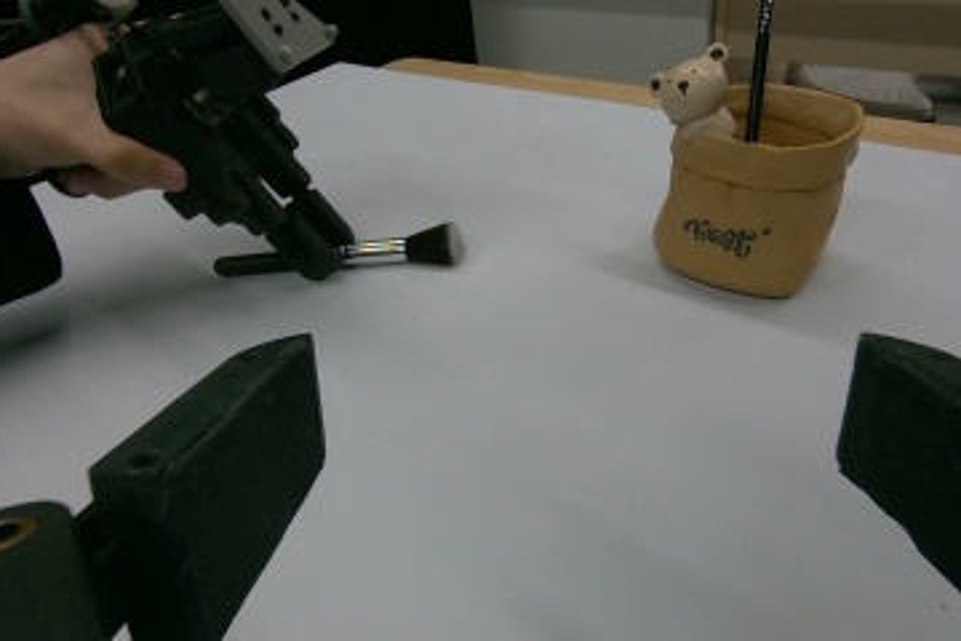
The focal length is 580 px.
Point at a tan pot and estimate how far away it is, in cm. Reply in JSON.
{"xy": [751, 206], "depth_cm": 24.6}
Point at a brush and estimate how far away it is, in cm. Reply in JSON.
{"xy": [428, 247], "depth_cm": 32.1}
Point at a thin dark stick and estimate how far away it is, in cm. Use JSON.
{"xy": [754, 129], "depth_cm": 27.0}
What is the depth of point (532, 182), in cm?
39.2
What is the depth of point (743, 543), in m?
0.186
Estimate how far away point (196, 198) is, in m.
0.275
